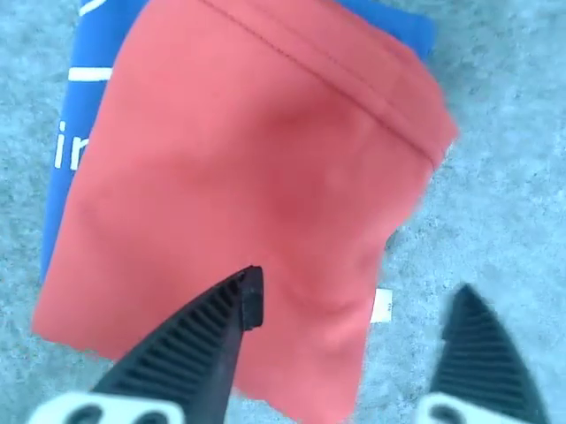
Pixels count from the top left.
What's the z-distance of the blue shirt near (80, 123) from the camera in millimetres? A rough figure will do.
154 millimeters
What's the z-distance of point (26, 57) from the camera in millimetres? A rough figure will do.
169 millimeters
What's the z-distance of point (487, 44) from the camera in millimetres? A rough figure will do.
194 millimeters
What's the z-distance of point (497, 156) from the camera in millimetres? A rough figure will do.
210 millimeters
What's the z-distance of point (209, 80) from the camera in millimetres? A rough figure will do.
154 millimeters
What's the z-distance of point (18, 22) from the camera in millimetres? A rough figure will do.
165 millimeters
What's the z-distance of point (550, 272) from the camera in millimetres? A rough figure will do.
233 millimeters
